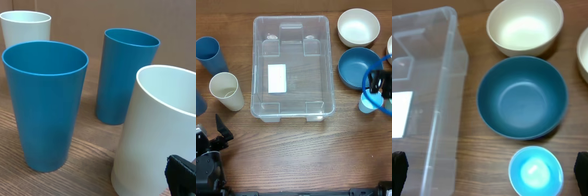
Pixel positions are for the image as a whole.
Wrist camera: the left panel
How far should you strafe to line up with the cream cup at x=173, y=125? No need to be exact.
Probably 8 centimeters to the right.

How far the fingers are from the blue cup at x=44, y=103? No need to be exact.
That's about 9 centimeters.

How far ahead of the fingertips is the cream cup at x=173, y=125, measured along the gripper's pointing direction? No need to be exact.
5 centimeters ahead.

